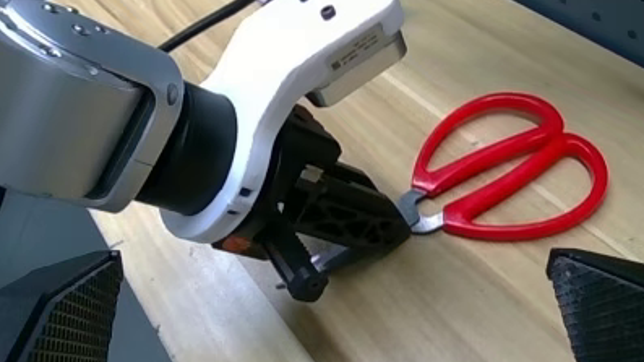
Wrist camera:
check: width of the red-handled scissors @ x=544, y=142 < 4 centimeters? no
